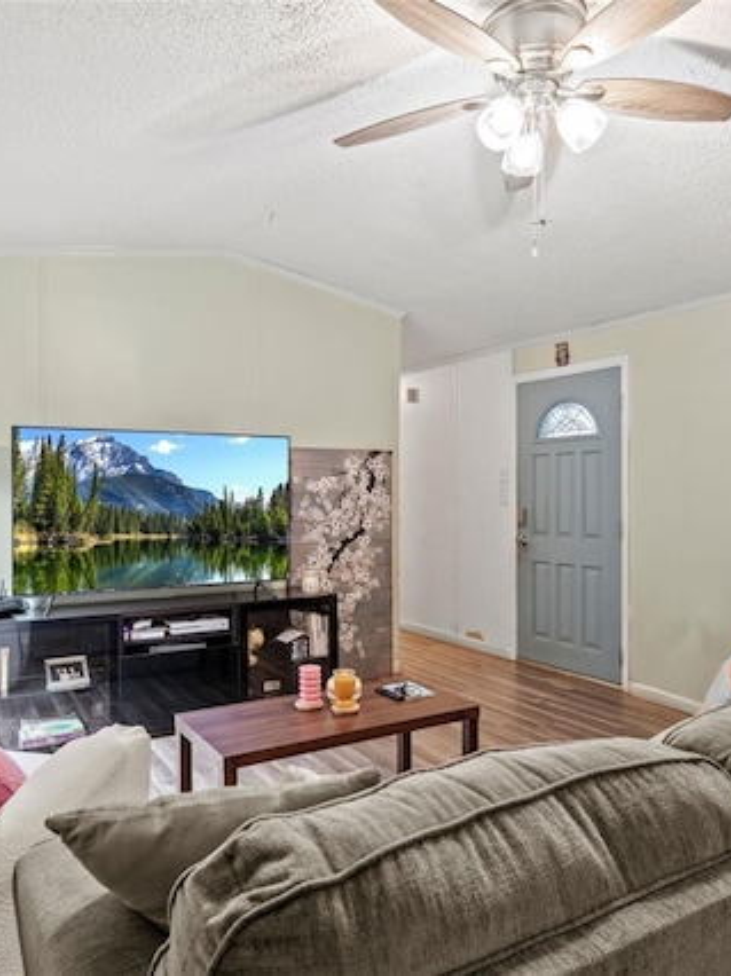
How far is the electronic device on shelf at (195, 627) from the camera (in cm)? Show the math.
Endpoints: (167, 627), (230, 622)
Physical size ≈ 32.2 cm
Size in the image = sqrt((230 - 167)^2 + (627 - 622)^2) = 63 px
Focal length ≈ 740 px
Depth = focal length * physical size / size in the image = 740 * 32.2 / 63 = 378.2 cm
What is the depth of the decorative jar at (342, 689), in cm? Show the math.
Endpoints: (343, 668), (343, 715)
Physical size ≈ 16.3 cm
Size in the image = 715 - 668 = 47 px
Depth = focal length * physical size / size in the image = 740 * 16.3 / 47 = 256.6 cm
